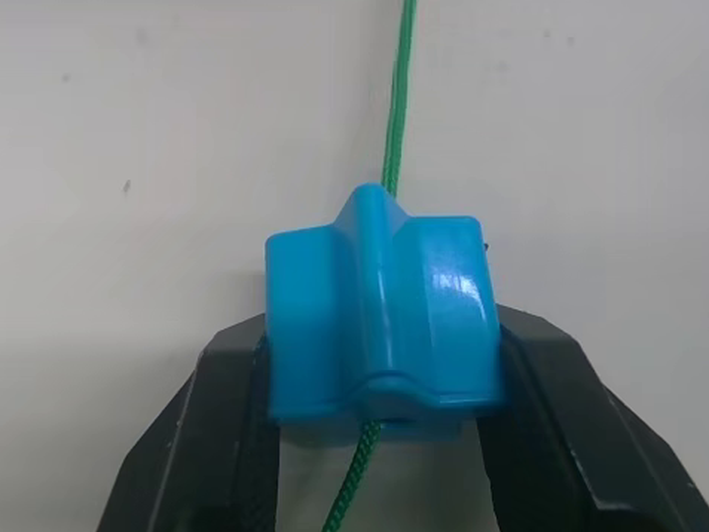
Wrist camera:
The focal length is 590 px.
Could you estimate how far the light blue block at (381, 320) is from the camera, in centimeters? Roughly 7.5 centimeters from the viewpoint.
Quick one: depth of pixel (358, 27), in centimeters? It's about 13.2 centimeters away.
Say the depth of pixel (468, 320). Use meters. Close to 0.080 meters.
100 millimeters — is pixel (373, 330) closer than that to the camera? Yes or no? Yes.
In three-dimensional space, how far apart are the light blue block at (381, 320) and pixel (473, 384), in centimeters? approx 1.5 centimeters
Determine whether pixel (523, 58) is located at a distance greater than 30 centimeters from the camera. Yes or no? No.
